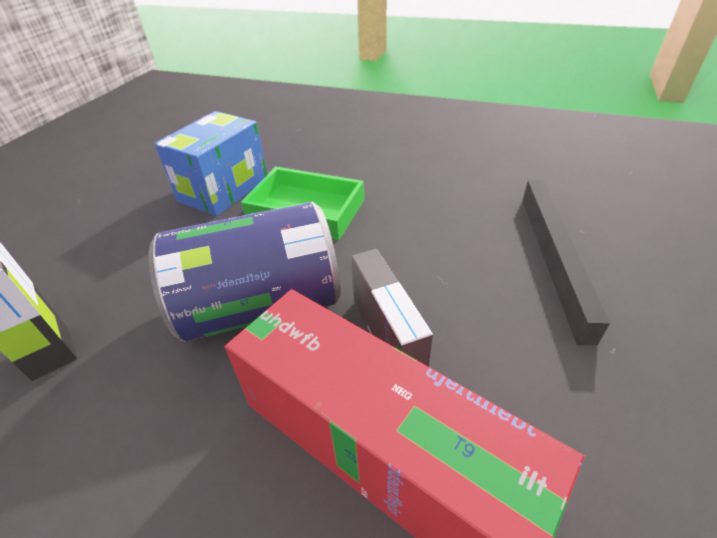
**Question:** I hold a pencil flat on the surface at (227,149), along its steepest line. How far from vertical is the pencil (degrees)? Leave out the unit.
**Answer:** 0

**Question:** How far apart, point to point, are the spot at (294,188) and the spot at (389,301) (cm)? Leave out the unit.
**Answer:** 21.8

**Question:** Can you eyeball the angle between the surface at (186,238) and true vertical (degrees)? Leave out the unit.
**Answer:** 90

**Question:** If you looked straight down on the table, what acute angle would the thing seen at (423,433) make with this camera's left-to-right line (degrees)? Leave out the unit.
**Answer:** 37

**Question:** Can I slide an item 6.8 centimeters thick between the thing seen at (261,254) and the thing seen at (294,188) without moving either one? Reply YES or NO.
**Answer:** NO

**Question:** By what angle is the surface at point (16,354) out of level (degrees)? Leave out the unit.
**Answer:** 90

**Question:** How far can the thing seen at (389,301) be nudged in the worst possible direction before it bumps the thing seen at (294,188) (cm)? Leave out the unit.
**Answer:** 7.4

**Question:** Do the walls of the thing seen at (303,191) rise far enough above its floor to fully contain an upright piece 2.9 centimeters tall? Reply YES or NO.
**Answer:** NO

